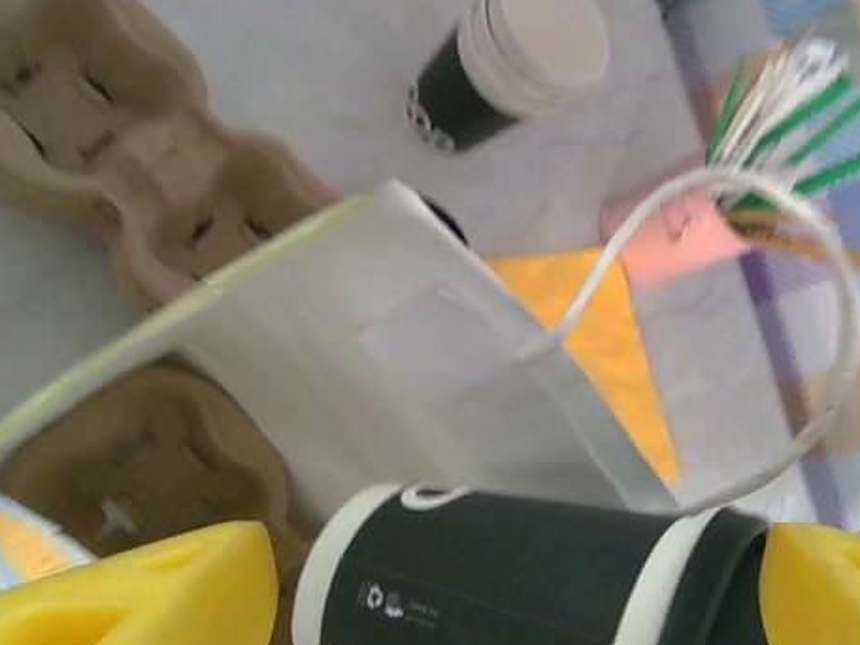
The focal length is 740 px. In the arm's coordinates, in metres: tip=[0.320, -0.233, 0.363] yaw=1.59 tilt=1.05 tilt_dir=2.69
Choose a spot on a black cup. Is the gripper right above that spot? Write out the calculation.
Black cup: at (459, 611)
Going straight down, the gripper lands at: (59, 605)
Error right in the picture ≈ 0.042 m
Error up in the picture ≈ -0.005 m
Picture right, in the arm's axes = (cos(yaw), sin(yaw)) = (cos(1.59), sin(1.59)) = (-0.019, 1.000)
Picture up, in the arm's axes = (-sin(yaw), cos(yaw)) = (-1.000, -0.019)
Move = error right × picture right + error up × picture up = 0.042 × (-0.019, 1.000) + (-0.005) × (-1.000, -0.019) = (0.004, 0.042) m
Target = tip + move = (0.320, -0.233) + (0.004, 0.042) = (0.324, -0.191) m
Length of the move = √(0.004² + 0.042²) = 0.042 m
Lined up (within 0.02 m)? 0.042 ≥ 0.02, so no
